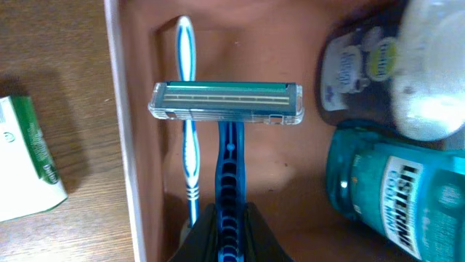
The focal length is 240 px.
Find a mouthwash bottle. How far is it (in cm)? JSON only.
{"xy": [396, 180], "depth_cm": 14.4}
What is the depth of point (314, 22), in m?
0.206
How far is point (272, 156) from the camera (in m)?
0.218
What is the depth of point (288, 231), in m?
0.228
